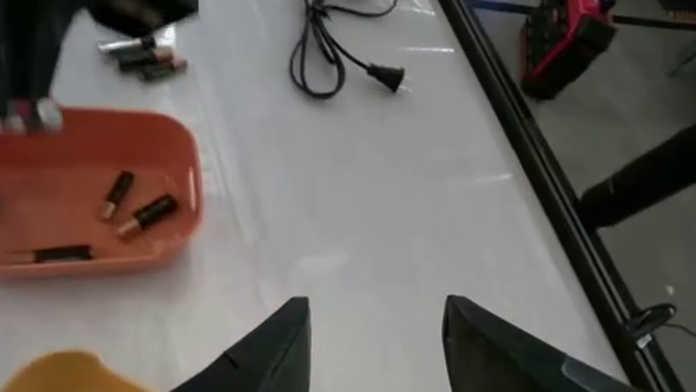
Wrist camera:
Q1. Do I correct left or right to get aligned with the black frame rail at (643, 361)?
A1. right

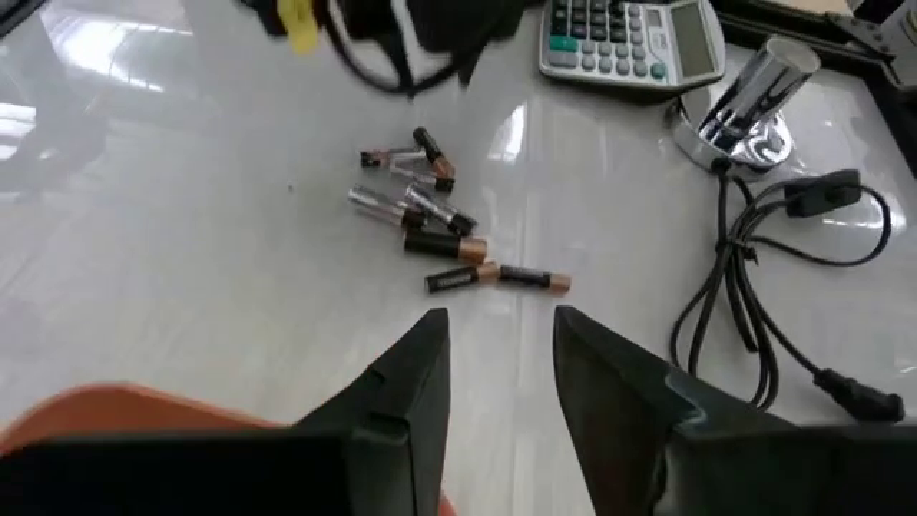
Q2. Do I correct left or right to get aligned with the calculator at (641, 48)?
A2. right

